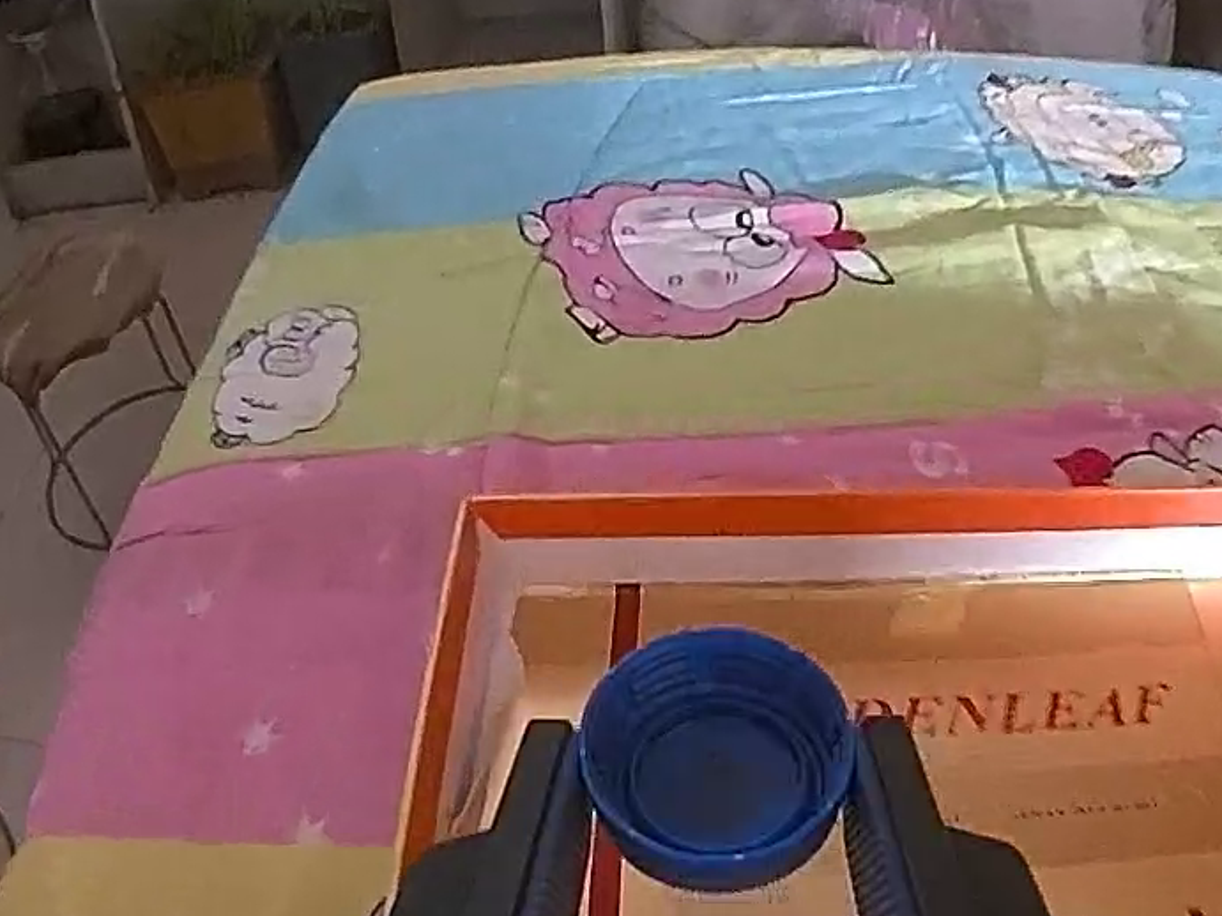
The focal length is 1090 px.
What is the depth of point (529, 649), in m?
0.263
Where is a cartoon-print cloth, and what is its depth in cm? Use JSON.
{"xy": [786, 267], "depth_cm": 38.3}
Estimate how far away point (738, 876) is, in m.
0.116
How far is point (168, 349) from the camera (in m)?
1.376
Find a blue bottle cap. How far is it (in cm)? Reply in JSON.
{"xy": [717, 747], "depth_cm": 12.2}
